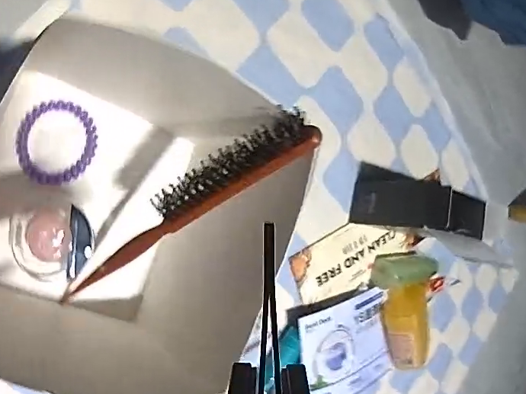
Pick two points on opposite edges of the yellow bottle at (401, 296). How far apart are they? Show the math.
Actual size ≈ 12.1 cm
Endpoints: (394, 365), (406, 252)
Size in pixels = √((406 - 394)² + (365 - 252)²) = 114 px
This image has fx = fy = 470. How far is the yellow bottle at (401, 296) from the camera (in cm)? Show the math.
Distance from the camera = focal length × actual size / size in pixels = 470 × 12.1 / 114 = 49.9 cm
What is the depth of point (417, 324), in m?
0.460
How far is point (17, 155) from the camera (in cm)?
26.8
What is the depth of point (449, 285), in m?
0.567
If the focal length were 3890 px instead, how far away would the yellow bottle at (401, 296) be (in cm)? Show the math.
Distance from the camera = focal length × actual size / size in pixels = 3890 × 12.1 / 114 = 412.9 cm
